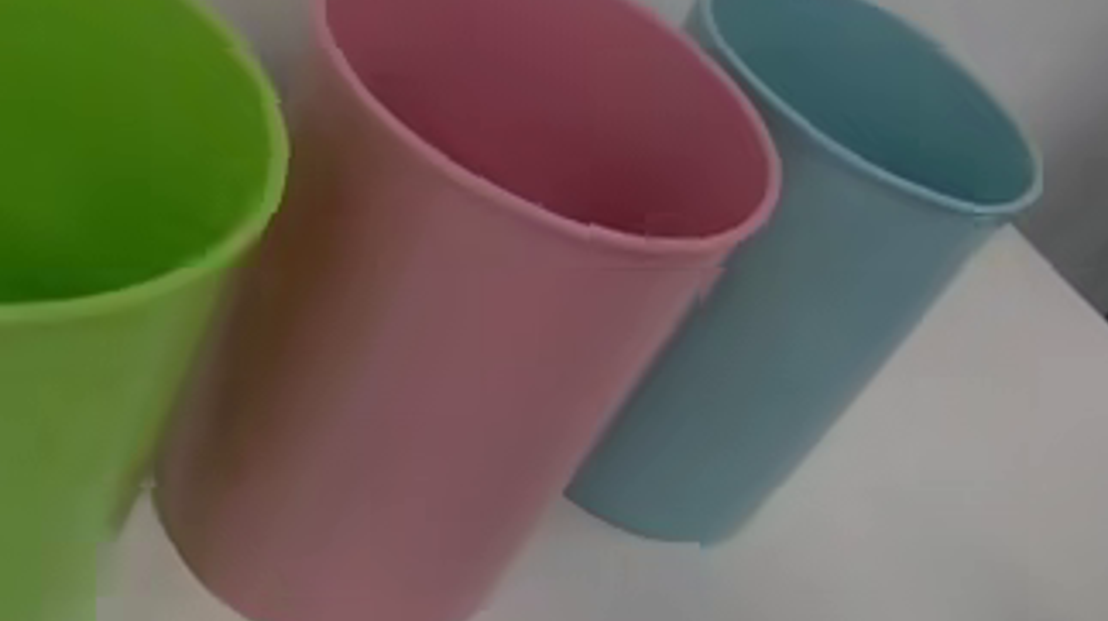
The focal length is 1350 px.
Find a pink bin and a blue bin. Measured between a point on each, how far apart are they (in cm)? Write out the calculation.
Pink bin: pixel (488, 211), depth ≈ 37.3 cm
Blue bin: pixel (715, 440), depth ≈ 57.7 cm
Gap across the image ≈ 11.5 cm
Depth gap = 57.7 − 37.3 = 20.4 cm
Straight-line distance = √(gap across the image² + depth gap²) = √(11.5² + 20.4²) = 23.4 cm
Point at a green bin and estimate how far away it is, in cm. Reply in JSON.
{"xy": [29, 193], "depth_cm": 42.2}
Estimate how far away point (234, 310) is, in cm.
45.2
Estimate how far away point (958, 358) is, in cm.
86.4
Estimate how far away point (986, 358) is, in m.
0.88
